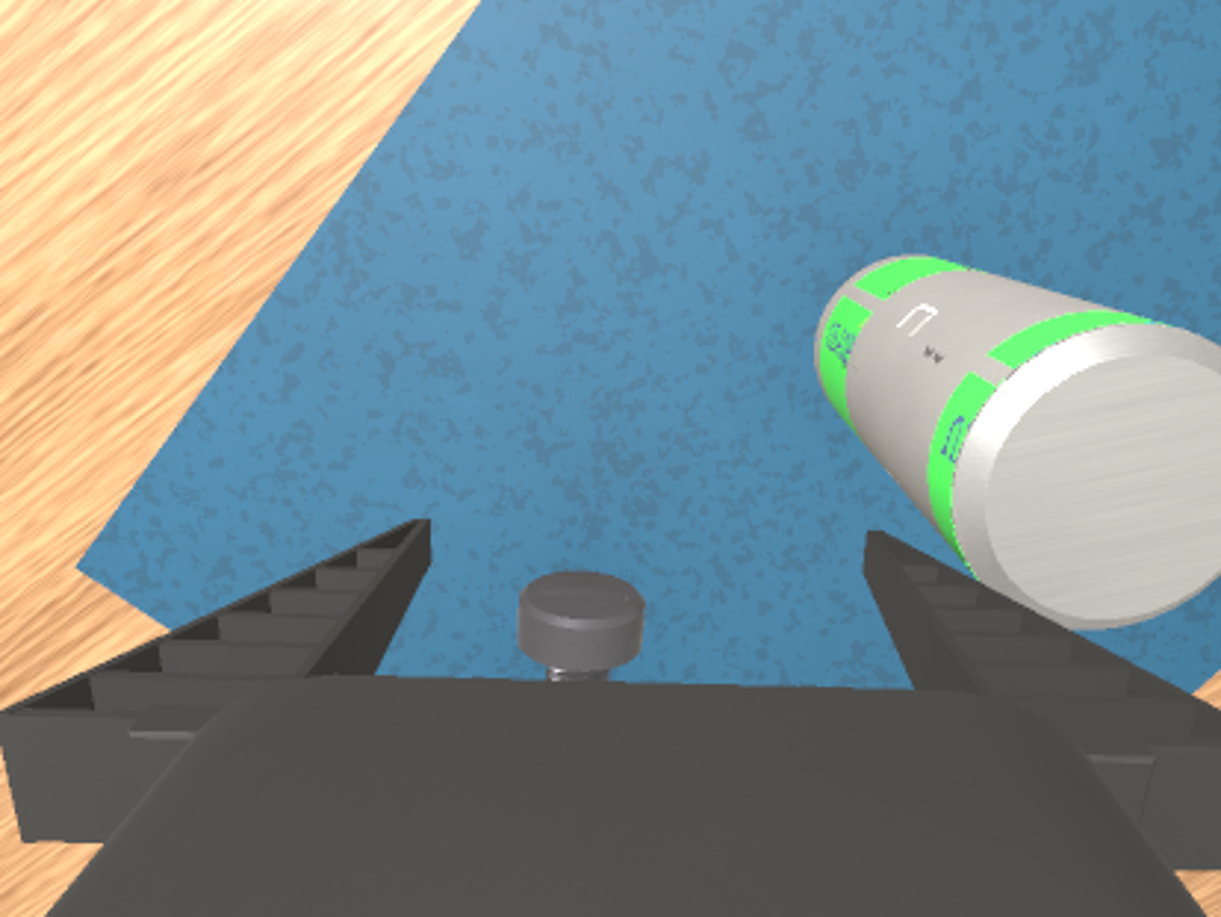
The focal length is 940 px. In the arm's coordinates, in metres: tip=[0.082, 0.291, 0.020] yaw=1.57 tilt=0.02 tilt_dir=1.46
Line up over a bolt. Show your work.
Bolt: at (579, 623)
Spot straight below the gripper: (643, 407)
Offset right in the picture ~ -0.017 m
Offset up in the picture ~ -0.054 m
Picture right, in the arm's axes = (cos(yaw), sin(yaw)) = (cos(1.57), sin(1.57)) = (0.001, 1.000)
Picture up, in the arm's axes = (-sin(yaw), cos(yaw)) = (-1.000, 0.001)
Move = offset right * picture right + offset up * picture up = -0.017 * (0.001, 1.000) + (-0.054) * (-1.000, 0.001) = (0.054, -0.017) m
New position = tip + move = (0.082, 0.291) + (0.054, -0.017) = (0.136, 0.274) m
Distance to move = sqrt(0.054**2 + (-0.017)**2) = 0.057 m
Lined up already (within 0.02 m)? 0.057 >= 0.02, so no
